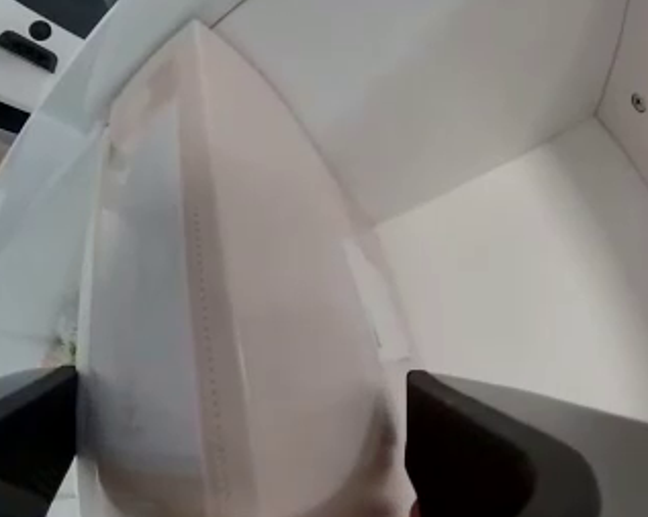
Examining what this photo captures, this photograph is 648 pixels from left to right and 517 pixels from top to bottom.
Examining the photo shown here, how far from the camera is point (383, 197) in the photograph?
0.247 metres

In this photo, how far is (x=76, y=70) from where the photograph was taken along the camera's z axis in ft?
0.866

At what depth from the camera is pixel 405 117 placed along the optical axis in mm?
171

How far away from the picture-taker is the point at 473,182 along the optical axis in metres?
0.263

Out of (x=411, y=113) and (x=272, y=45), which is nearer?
(x=272, y=45)

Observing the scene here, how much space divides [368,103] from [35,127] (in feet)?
1.453

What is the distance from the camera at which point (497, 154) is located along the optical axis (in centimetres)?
23.7

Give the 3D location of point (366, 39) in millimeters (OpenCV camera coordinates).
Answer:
(23, -92, 118)

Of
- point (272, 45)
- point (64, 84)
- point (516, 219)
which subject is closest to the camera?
point (272, 45)

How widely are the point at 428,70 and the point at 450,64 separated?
1.4cm

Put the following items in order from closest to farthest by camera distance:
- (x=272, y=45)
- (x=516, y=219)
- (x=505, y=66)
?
(x=272, y=45) → (x=505, y=66) → (x=516, y=219)

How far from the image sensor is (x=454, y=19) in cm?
12.1

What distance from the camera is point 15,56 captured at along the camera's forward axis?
15.51 inches

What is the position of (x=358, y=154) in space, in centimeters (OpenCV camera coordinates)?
(2.3, -6.3, 18.9)

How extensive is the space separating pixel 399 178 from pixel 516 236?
10.3 cm

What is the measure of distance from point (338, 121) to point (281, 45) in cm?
5.7

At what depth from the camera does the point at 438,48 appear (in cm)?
13.3

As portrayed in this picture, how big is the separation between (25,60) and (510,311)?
0.982 m

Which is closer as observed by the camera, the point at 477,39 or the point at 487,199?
the point at 477,39

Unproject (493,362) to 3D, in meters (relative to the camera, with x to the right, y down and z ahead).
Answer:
(0.126, 0.076, 0.224)

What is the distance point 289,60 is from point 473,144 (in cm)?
15.9

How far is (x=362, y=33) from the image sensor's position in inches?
4.50

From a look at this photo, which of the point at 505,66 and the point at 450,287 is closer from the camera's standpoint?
the point at 505,66
